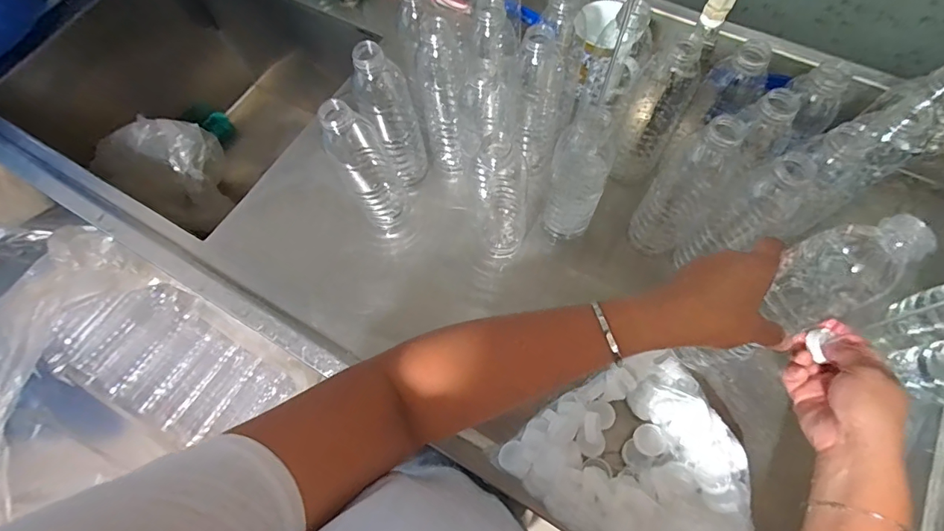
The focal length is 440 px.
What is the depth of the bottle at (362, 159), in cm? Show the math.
Endpoints: (324, 102), (403, 234)
Physical size ≈ 17.8 cm
Size in pixels = √((403 − 324)² + (234 − 102)²) = 154 px
Distance = focal length × physical size ÷ size in pixels = 440 × 17.8 ÷ 154 = 50.9 cm
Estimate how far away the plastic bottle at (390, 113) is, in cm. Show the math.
Endpoints: (364, 40), (411, 186)
Physical size ≈ 18.2 cm
Size in pixels = √((411 − 364)² + (186 − 40)²) = 153 px
Distance = focal length × physical size ÷ size in pixels = 440 × 18.2 ÷ 153 = 52.3 cm
